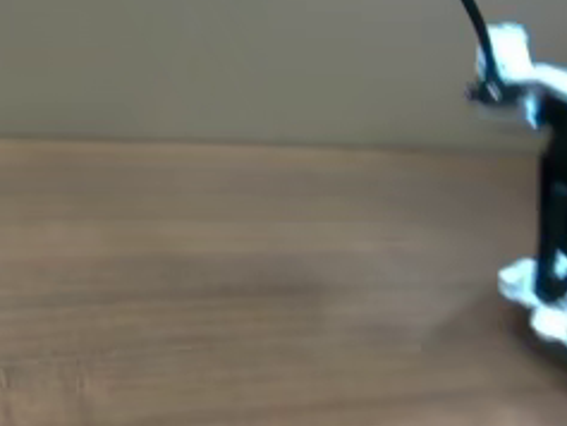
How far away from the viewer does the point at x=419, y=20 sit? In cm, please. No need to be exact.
70 centimeters
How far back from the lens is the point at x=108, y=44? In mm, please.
589 millimeters
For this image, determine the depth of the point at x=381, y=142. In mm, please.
759 millimeters
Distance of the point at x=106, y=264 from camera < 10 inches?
Nope
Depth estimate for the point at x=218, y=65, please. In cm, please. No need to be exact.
64 centimeters
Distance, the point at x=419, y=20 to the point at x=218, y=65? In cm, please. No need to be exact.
18 centimeters
